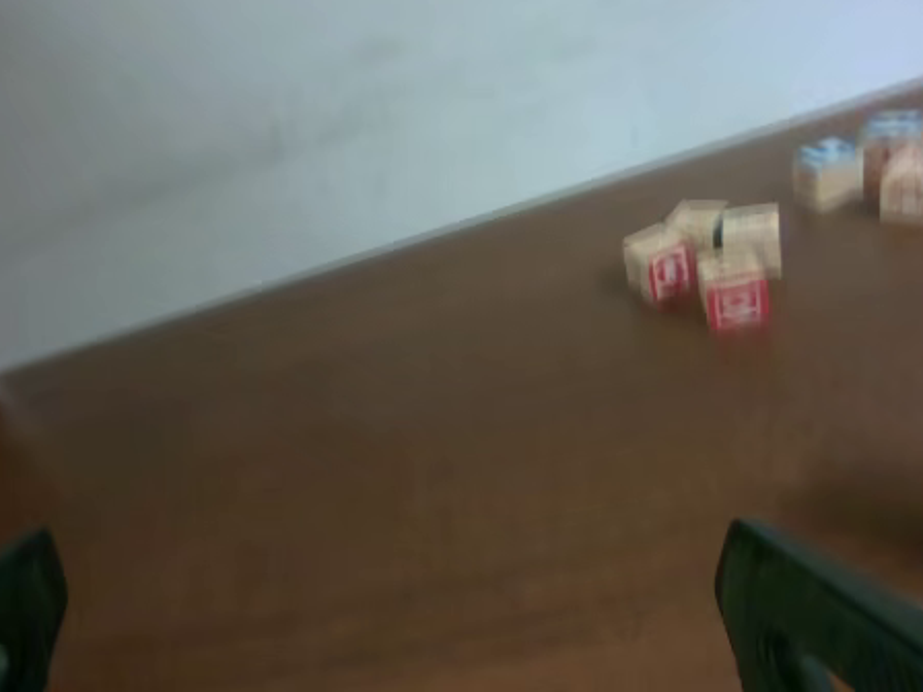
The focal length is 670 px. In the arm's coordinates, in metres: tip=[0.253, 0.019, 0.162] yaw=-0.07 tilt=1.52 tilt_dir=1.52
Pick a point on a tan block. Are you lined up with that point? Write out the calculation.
Tan block: pixel (921, 176)
Spot straight below the gripper: below the picture
Offset right in the picture ≈ 0.276 m
Offset up in the picture ≈ 0.310 m
Picture right, in the arm's axes = (cos(yaw), sin(yaw)) = (cos(-0.07), sin(-0.07)) = (0.998, -0.070)
Picture up, in the arm's axes = (-sin(yaw), cos(yaw)) = (0.070, 0.998)
Move = offset right × picture right + offset up × picture up = 0.276 × (0.998, -0.070) + 0.310 × (0.070, 0.998) = (0.297, 0.290) m
New position = tip + move = (0.253, 0.019) + (0.297, 0.290) = (0.550, 0.309) m
Distance to move = √(0.297² + 0.290²) = 0.415 m
Lined up (within 0.02 m)? 0.415 ≥ 0.02, so no
